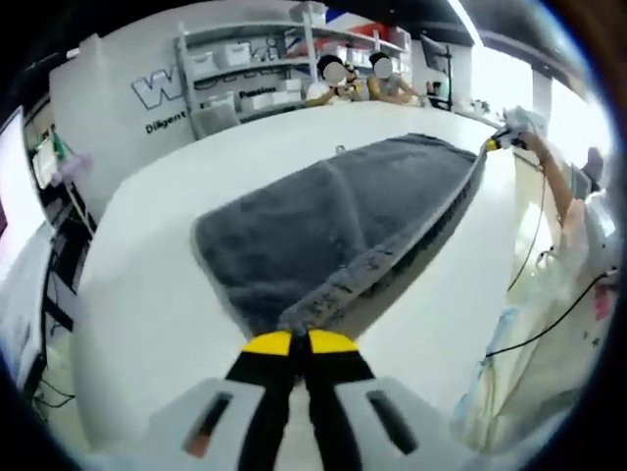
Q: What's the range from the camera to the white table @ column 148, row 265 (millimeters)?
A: In camera coordinates, the white table @ column 148, row 265 has a depth of 238mm.
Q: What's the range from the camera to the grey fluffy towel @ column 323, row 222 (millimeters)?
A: In camera coordinates, the grey fluffy towel @ column 323, row 222 has a depth of 228mm.
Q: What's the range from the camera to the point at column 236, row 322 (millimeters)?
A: In camera coordinates, the point at column 236, row 322 has a depth of 170mm.
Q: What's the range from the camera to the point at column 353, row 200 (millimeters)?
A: In camera coordinates, the point at column 353, row 200 has a depth of 253mm.
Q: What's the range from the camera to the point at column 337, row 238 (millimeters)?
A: In camera coordinates, the point at column 337, row 238 has a depth of 207mm.
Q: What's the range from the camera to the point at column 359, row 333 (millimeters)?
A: In camera coordinates, the point at column 359, row 333 has a depth of 154mm.
